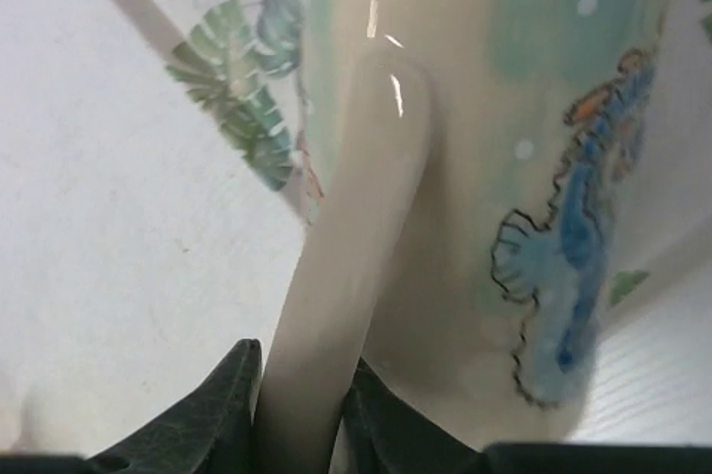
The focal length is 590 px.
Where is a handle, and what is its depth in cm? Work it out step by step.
Position in the image: (385, 146)
Endpoints: (295, 271), (377, 293)
Size in the image = √((377 − 295)² + (293 − 271)²) = 85 px
Real size ≈ 1.7 cm
Depth = focal length × real size / size in the image = 590 × 1.7 / 85 = 11.8 cm
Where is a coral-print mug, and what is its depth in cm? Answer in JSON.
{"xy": [480, 61], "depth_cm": 12.0}
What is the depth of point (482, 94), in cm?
12.3
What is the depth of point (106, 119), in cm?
32.9
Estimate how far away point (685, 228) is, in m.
0.200
